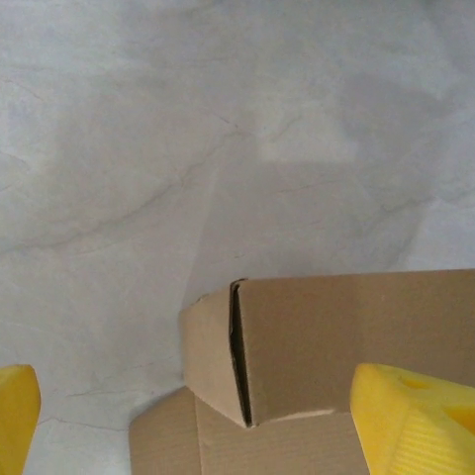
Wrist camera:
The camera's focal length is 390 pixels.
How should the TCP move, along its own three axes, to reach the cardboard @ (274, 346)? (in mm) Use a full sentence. Using the gripper's own axes, the move from the fingertips to the cardboard @ (274, 346) is 29 millimetres to the right, 23 millimetres down and 39 millimetres forward.
